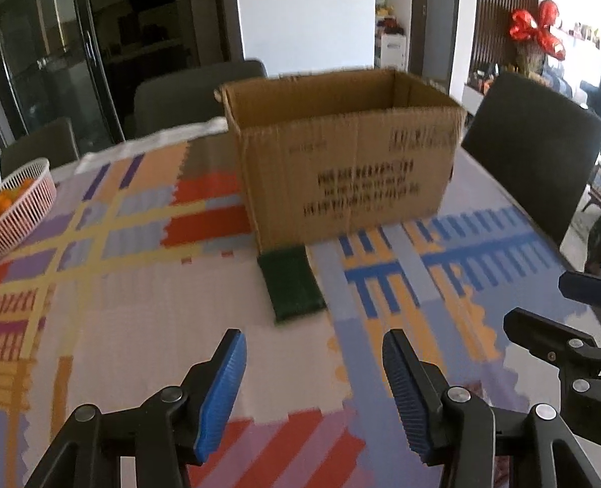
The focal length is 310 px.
Input: What's the depth to the spot at 350,66? Round it. Say it as you would aloud.
Output: one hundred twenty-eight centimetres
Input: How much further away from here is the spot at 381,263 than the spot at 291,334? Round it. Say it as you would aloud.
Output: five centimetres
Input: Is the spot at 255,29 further back in the scene than the spot at 338,303? (Y/N)
Output: Y
